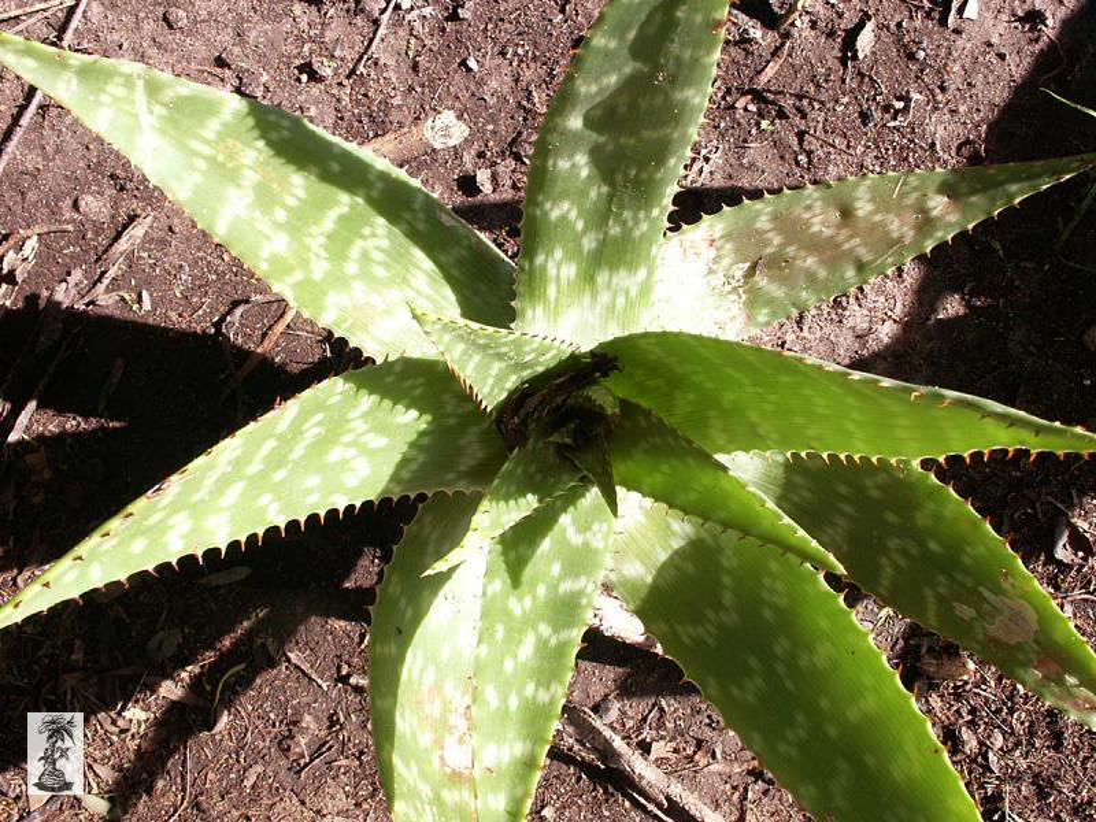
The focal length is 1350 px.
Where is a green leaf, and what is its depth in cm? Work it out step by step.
Pixel: (700, 484)
Edge pixels: (615, 432), (843, 571)
Apparent span = sqrt((843 - 615)^2 + (571 - 432)^2) = 267 px
Physical span: about 12.5 cm
Depth = focal length * physical span / apparent span = 1350 * 12.5 / 267 = 63.2 cm
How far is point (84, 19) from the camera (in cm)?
90.9
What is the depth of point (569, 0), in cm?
92.6
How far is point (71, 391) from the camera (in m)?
0.887
